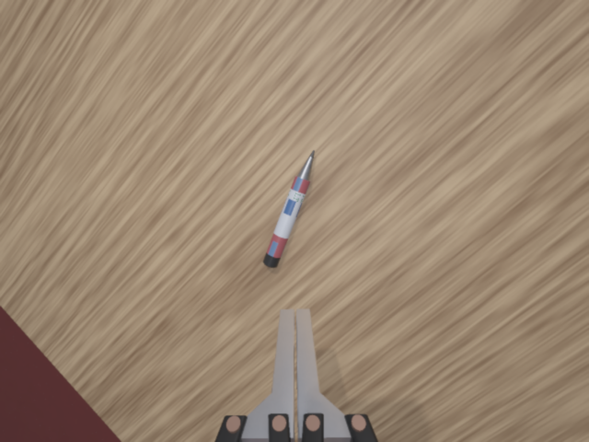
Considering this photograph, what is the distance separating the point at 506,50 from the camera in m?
0.184

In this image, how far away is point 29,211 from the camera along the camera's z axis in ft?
0.876

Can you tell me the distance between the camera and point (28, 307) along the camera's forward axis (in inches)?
11.07

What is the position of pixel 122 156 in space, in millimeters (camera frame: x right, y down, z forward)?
(-143, -54, 243)

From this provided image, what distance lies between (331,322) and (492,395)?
0.410 feet

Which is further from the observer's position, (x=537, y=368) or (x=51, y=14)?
(x=51, y=14)

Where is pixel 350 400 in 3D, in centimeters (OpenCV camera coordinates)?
(4.4, 14.3, 23.2)

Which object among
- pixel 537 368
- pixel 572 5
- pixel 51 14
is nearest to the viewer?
pixel 572 5

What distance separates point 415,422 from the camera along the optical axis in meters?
0.224

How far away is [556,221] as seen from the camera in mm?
190

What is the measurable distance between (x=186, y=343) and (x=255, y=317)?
0.070 meters

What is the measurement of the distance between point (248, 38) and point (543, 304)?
10.96 inches

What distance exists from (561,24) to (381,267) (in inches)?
7.34

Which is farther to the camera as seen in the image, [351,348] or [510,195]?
[351,348]

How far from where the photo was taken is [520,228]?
0.195m

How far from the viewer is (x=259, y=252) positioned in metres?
0.231

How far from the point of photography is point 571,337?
197mm
